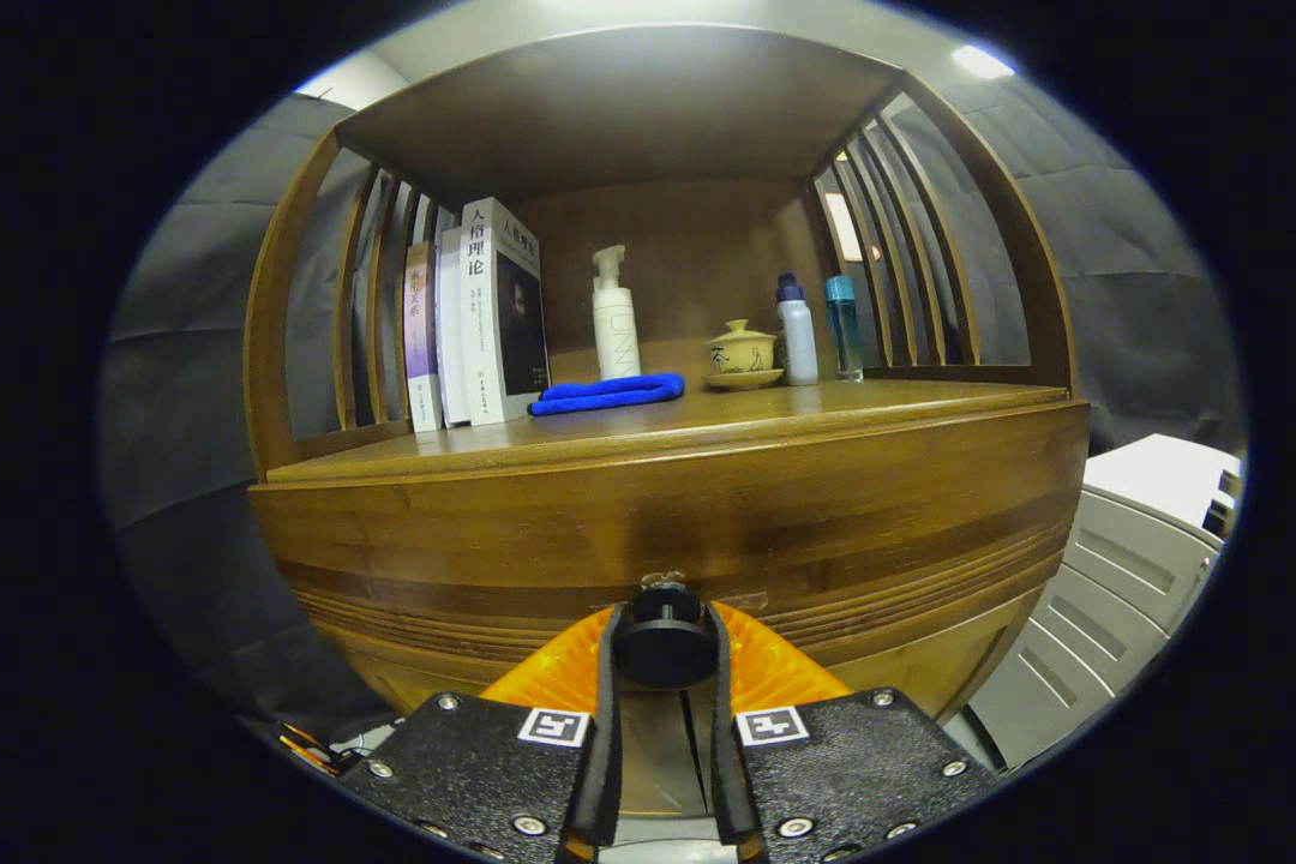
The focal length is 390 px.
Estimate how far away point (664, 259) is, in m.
0.47
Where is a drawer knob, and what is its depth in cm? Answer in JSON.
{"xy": [664, 648], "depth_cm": 11.8}
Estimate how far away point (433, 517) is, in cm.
15.1
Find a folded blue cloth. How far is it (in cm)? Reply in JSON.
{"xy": [607, 393], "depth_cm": 35.7}
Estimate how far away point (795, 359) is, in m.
0.39
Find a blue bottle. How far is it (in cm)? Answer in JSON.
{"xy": [844, 327], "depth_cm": 40.3}
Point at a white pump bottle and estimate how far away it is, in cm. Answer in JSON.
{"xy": [616, 315], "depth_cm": 38.0}
